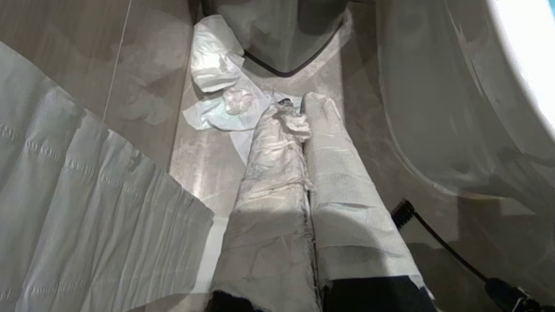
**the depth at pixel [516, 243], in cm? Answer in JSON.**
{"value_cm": 75.4}

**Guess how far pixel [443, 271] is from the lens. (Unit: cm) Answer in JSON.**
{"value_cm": 73.5}

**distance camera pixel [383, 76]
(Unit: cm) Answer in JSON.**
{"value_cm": 80.7}

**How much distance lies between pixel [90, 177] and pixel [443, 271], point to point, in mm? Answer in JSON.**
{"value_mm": 658}

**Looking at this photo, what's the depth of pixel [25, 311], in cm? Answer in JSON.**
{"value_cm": 17.9}

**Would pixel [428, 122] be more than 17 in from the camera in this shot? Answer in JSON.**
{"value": true}

